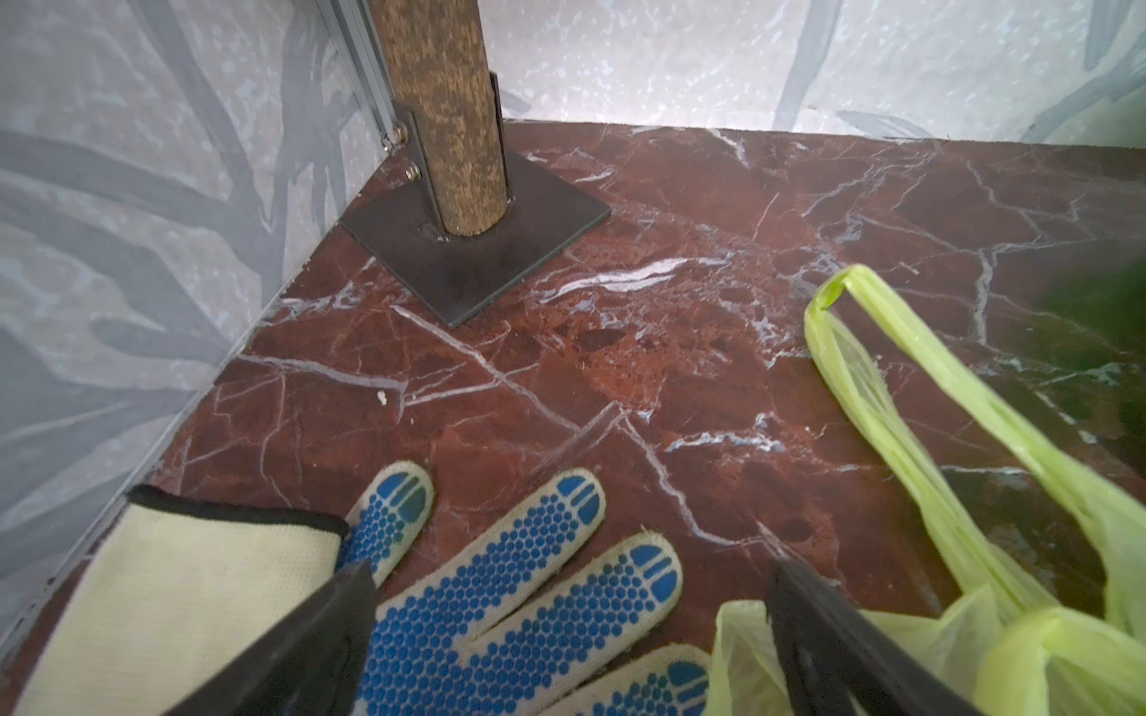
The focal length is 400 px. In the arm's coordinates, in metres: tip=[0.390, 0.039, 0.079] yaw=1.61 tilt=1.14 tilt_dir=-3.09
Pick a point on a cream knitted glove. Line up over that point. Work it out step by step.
Cream knitted glove: pixel (496, 611)
Going straight down, the gripper lands at: (576, 622)
Gap right in the image ≈ -0.030 m
Gap up in the image ≈ 0.004 m
Image right, in the arm's axes = (cos(yaw), sin(yaw)) = (cos(1.61), sin(1.61)) = (-0.039, 0.999)
Image up, in the arm's axes = (-sin(yaw), cos(yaw)) = (-0.999, -0.039)
Move = gap right × image right + gap up × image up = -0.030 × (-0.039, 0.999) + 0.004 × (-0.999, -0.039) = (-0.003, -0.030) m
Target = tip + move = (0.390, 0.039) + (-0.003, -0.030) = (0.387, 0.009) m
Distance to move = √((-0.003)² + (-0.030)²) = 0.030 m
Lined up already (within 0.02 m)? 0.030 ≥ 0.02, so no
